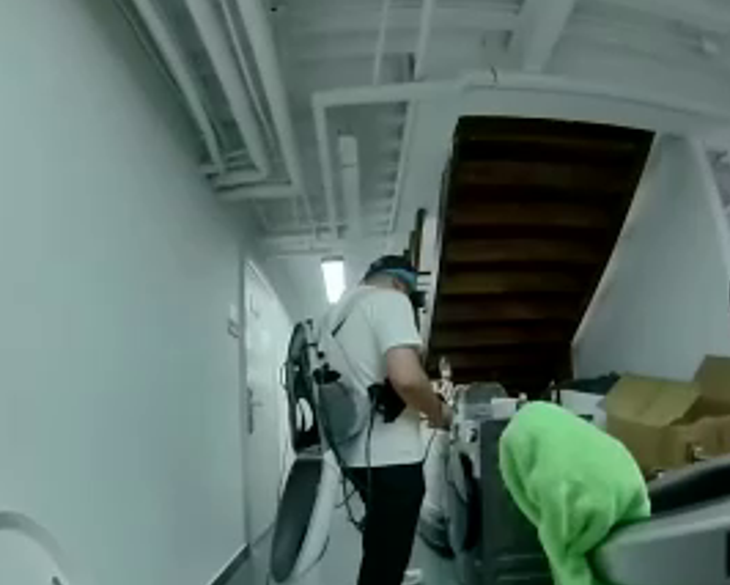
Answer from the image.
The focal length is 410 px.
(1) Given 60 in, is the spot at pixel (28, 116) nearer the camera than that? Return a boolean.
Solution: True
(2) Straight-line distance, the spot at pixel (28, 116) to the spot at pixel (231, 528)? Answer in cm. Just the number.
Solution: 207.6
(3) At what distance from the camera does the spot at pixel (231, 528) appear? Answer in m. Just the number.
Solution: 1.926
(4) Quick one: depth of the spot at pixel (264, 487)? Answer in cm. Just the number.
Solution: 270.3
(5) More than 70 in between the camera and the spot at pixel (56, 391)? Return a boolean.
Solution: False
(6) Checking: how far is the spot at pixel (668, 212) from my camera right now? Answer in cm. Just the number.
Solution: 238.7
